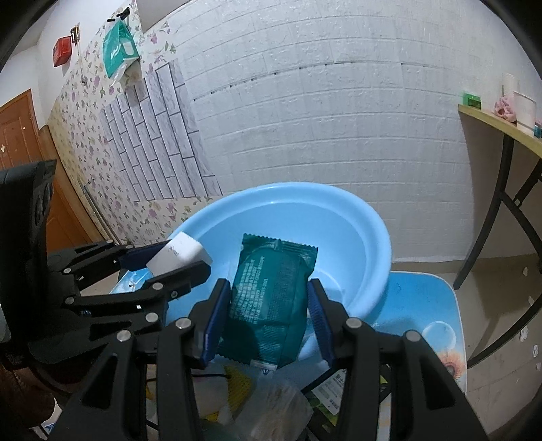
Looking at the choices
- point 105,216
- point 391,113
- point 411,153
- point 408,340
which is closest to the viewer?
point 408,340

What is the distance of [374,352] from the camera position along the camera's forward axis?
0.182 ft

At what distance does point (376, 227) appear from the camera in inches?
7.05

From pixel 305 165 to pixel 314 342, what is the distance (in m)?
0.606

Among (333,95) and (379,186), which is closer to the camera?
(333,95)

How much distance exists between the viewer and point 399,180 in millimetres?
565

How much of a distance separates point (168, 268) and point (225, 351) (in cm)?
7.8

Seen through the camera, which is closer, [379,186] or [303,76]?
[303,76]

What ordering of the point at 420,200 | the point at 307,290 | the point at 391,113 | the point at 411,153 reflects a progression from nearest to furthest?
the point at 307,290 < the point at 391,113 < the point at 411,153 < the point at 420,200

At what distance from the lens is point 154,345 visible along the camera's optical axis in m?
0.061

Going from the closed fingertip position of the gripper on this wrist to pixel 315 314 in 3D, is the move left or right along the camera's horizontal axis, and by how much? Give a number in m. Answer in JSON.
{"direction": "right", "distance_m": 0.022}

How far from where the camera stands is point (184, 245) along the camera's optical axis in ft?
0.507

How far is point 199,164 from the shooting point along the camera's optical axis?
0.756 meters

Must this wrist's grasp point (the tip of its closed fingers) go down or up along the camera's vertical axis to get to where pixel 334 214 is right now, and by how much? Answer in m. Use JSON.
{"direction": "up", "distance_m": 0.054}

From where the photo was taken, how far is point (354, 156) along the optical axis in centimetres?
57.2

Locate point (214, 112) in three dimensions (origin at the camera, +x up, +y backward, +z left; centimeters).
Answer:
(38.9, -60.1, 18.0)

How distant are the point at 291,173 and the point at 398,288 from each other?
1.759ft

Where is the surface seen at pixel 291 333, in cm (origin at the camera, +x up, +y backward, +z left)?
(-5.6, -10.1, -1.2)

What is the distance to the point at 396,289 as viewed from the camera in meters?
0.215

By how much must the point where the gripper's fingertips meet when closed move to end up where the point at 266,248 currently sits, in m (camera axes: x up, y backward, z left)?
(0.024, -0.001, 0.003)

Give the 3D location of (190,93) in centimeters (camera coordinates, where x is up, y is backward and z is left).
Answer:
(46.6, -57.1, 26.9)

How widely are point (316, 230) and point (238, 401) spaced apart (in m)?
0.227

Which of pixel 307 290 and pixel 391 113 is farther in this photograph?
pixel 391 113

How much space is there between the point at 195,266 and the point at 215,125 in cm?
63.5

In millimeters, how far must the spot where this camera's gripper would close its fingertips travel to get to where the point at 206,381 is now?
107

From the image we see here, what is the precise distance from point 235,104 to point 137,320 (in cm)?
65.9

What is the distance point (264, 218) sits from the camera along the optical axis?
12.19 inches
